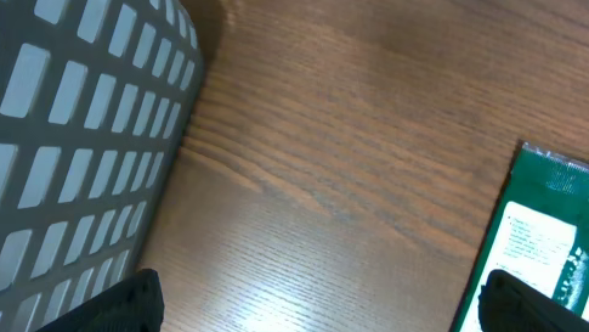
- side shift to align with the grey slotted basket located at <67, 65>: Left 3.9 inches.
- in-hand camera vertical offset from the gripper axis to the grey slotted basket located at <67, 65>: Up 1.4 inches.
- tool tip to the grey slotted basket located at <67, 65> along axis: 3.3 inches.
